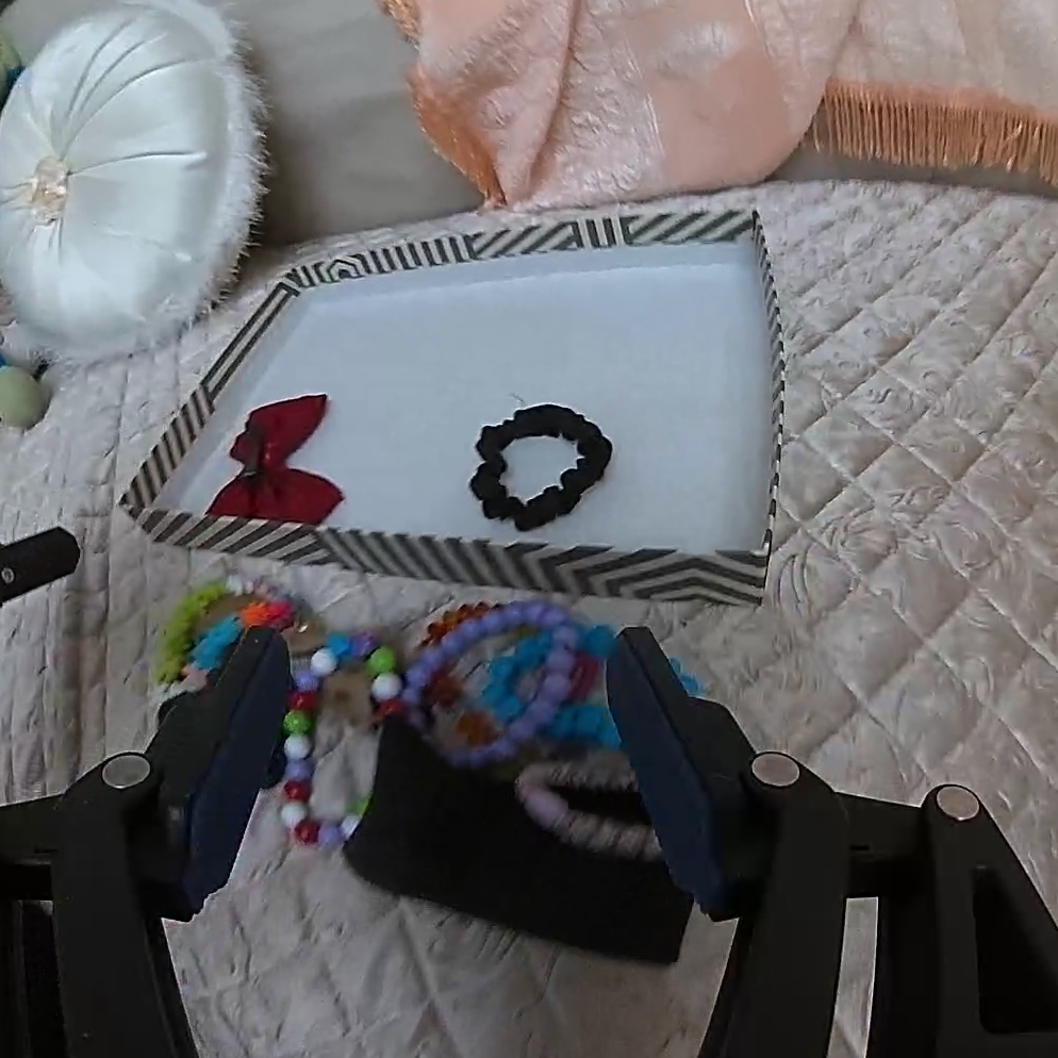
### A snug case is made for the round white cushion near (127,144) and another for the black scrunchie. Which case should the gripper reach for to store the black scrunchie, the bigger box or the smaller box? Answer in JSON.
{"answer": "the smaller box"}

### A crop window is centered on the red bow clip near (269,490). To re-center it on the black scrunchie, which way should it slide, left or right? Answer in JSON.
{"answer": "right"}

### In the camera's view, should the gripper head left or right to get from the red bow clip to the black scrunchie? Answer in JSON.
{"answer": "right"}

